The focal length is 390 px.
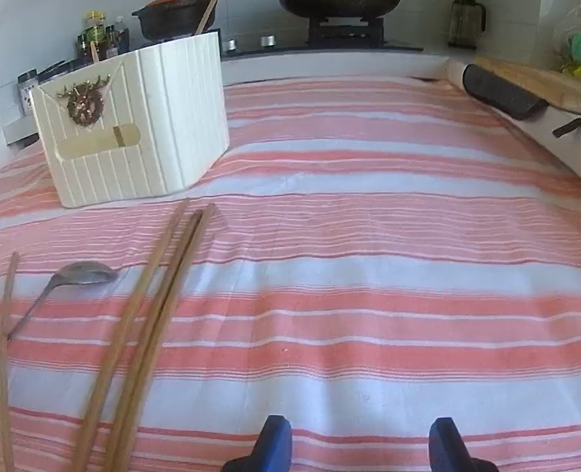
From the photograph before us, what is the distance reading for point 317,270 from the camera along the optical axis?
207mm

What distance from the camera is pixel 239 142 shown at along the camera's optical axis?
39.9 cm

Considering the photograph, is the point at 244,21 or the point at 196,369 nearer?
the point at 196,369

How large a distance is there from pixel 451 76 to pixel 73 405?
0.747 meters

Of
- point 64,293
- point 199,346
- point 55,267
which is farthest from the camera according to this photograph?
point 55,267

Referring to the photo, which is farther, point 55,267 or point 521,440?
point 55,267

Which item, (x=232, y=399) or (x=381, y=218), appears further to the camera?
(x=381, y=218)

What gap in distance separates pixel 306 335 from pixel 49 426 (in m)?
0.130

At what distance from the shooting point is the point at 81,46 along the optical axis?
1040 millimetres

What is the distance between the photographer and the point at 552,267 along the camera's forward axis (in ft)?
0.625

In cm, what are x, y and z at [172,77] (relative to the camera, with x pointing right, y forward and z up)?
(-9.4, 27.6, 12.5)

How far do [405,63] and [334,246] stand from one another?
1.981ft

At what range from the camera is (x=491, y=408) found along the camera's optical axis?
0.123 metres

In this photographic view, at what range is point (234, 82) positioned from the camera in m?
0.727

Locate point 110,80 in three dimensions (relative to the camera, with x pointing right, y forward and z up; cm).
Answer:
(-14.3, 26.6, 12.7)

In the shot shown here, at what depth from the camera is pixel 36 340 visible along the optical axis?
187mm

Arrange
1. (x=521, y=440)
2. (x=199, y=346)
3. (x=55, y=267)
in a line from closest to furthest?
(x=521, y=440), (x=199, y=346), (x=55, y=267)

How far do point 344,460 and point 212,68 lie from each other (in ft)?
1.098

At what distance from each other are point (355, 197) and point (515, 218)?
0.373 feet

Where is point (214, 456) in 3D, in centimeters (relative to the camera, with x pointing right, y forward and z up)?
(-3.0, 12.3, -7.7)

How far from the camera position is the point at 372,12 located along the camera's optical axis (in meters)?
0.841

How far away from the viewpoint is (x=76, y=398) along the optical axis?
0.150 m

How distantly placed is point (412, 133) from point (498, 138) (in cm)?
10.7
